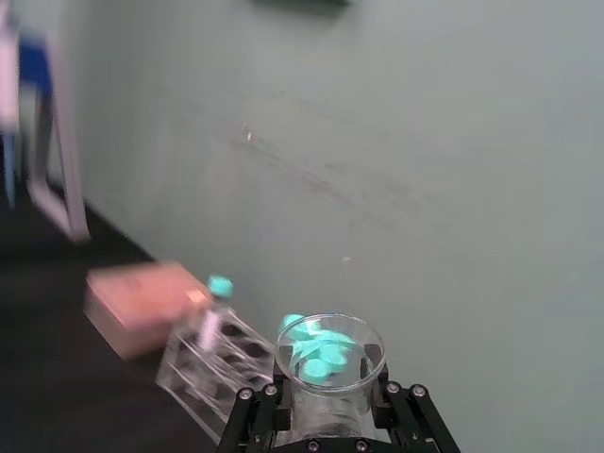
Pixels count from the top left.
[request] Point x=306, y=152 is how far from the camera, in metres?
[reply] ~0.750 metres
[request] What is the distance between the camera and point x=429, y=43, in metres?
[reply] ~0.604 metres
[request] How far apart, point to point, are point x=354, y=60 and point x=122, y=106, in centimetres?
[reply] ~73.8 centimetres
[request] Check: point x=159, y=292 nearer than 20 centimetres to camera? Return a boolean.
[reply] False
